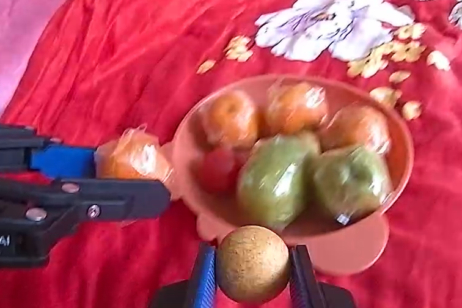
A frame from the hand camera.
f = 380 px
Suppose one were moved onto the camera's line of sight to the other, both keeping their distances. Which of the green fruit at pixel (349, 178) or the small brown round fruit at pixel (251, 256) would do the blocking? The small brown round fruit.
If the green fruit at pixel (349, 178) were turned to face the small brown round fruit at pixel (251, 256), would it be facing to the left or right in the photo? Left.
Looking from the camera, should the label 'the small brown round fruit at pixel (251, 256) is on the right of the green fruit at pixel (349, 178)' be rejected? Yes.
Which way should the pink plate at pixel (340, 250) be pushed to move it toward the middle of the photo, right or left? Left.
